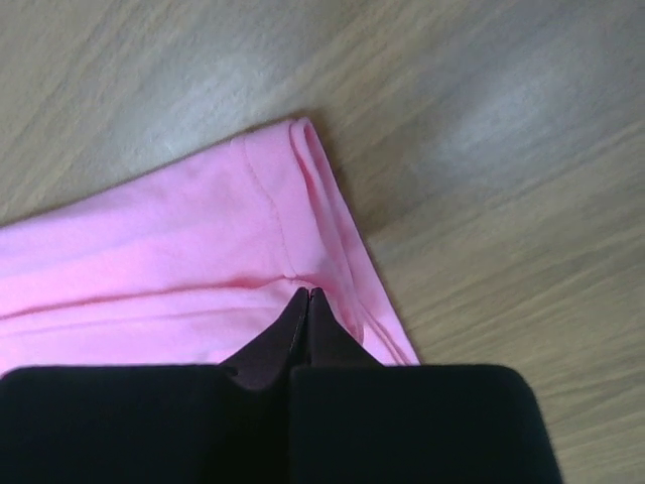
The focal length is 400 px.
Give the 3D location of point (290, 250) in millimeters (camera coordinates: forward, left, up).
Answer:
(162, 14, -3)

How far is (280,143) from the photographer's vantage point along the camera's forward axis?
14.1 cm

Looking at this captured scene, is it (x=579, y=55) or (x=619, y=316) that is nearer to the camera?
(x=579, y=55)

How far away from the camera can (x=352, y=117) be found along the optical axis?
13.7 centimetres

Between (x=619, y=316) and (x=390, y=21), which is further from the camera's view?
(x=619, y=316)

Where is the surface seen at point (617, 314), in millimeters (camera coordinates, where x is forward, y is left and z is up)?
(166, -124, -30)

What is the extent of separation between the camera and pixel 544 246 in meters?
0.154

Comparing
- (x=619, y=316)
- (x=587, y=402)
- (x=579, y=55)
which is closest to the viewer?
(x=579, y=55)

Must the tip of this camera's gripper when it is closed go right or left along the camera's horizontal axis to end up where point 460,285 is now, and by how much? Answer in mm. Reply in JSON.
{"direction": "right", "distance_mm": 63}

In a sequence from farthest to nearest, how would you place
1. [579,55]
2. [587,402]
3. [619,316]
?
[587,402] → [619,316] → [579,55]

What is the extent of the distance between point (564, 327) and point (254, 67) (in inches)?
6.54

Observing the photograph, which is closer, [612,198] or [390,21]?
[390,21]

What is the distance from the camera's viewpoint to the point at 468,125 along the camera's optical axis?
0.134m

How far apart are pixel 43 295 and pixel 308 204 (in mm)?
144

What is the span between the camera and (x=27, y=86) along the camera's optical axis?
14.4cm

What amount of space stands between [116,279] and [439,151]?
5.96 inches

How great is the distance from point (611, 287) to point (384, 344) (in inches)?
3.81

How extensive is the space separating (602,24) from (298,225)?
0.379ft

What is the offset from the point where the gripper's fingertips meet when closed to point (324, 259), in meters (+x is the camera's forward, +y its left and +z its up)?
(0.013, -0.006, 0.013)

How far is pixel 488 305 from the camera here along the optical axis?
0.562ft

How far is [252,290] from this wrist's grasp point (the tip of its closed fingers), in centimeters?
3.7

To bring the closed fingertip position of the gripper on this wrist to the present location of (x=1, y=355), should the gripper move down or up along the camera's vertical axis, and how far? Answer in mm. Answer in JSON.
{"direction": "down", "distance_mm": 44}

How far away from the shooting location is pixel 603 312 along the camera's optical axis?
0.546 feet

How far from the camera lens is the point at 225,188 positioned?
0.154 m

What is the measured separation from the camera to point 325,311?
0.118 meters

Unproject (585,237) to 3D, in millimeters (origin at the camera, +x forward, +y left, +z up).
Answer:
(150, -99, 3)

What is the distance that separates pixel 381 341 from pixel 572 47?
132 millimetres
